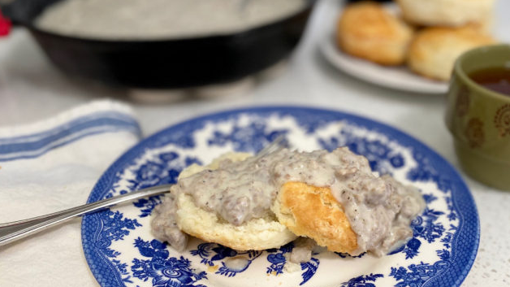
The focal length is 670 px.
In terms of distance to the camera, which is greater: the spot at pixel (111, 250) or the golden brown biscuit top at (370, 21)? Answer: The golden brown biscuit top at (370, 21) is deeper.
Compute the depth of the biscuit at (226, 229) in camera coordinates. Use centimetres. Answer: About 38.4 centimetres.
